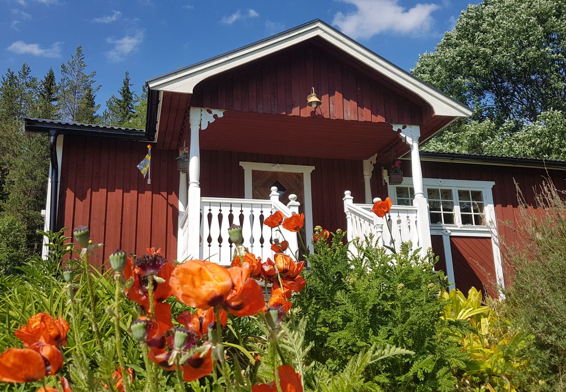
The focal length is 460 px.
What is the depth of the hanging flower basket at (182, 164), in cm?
723.4
